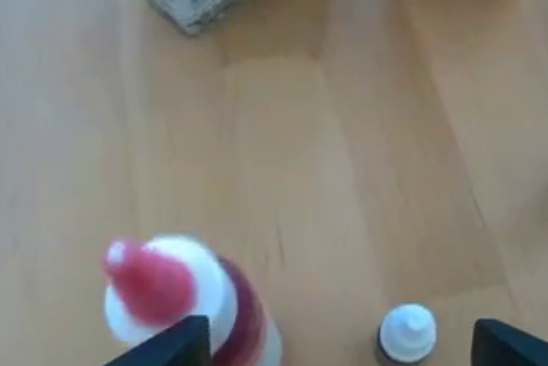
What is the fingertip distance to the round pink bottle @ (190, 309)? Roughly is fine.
0.03 m.
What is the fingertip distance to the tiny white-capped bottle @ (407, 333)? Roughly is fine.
0.06 m.
